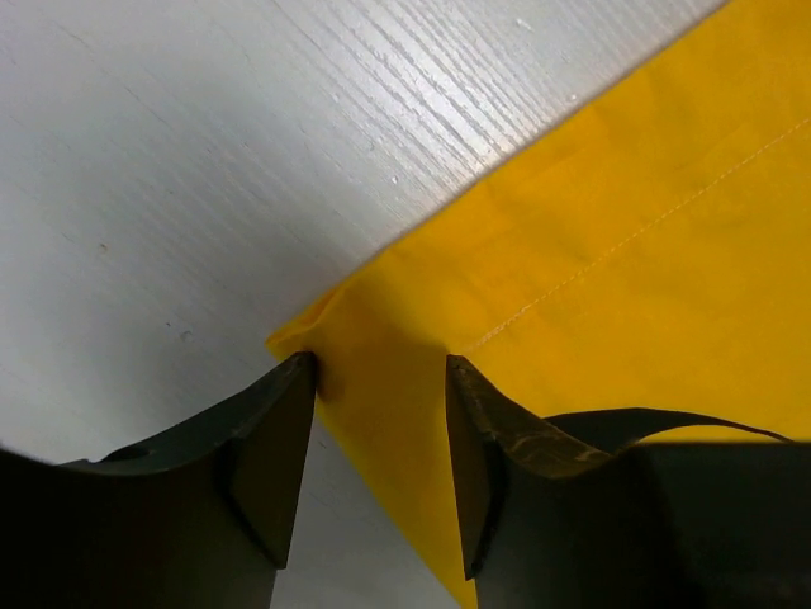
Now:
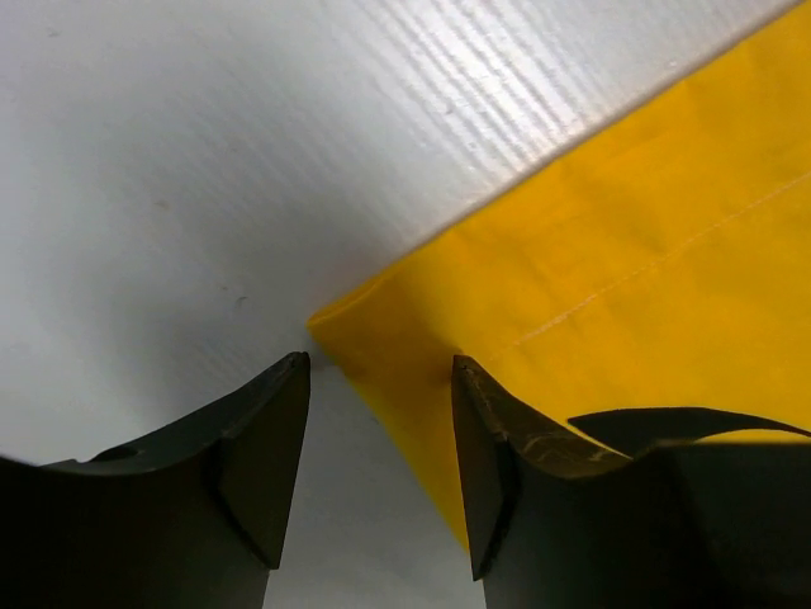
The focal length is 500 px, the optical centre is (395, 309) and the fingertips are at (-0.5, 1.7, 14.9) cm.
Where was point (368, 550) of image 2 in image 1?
[331, 575]
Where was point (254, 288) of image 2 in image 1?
[196, 322]
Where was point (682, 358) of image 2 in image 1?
[616, 361]
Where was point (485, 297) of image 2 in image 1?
[426, 312]
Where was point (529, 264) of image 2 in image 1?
[464, 279]
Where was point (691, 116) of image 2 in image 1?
[600, 135]
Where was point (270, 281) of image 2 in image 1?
[212, 314]
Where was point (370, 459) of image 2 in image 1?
[327, 483]
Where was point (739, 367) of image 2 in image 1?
[670, 367]
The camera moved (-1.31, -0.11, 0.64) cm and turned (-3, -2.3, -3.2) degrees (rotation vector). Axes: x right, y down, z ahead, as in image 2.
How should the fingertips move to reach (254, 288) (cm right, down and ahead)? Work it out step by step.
In image 1: (196, 322)
Lens distortion: small
With the camera's turn undone = (196, 322) rotated by (3, 2.3, 3.2) degrees = (219, 285)
Disparity in x = 219 - 254 = -35 px
Pixels from centre = 219 - 395 = -176 px
Depth = (focal length × move right - pixels from centre × move ahead) / disparity = (500 × (-1.31) - (-176) × 0.64) / (-35) = (-655 - (-112.64)) / (-35) = -542.36 / (-35) = 15.5 cm
Right of the camera = (x - centre x) × depth / focal length = (254 - 395) × 15.5 / 500 = -4.4 cm
Down from the camera = (y - centre y) × depth / focal length = (288 - 309) × 15.5 / 500 = -0.7 cm
From the fingertips = (right, down, depth) - fingertips = (-4.4, -0.7, 15.5) - (-0.5, 1.7, 14.9) = (-3.9, -2.4, 0.6) cm
Is that point where the fingertips would close? no
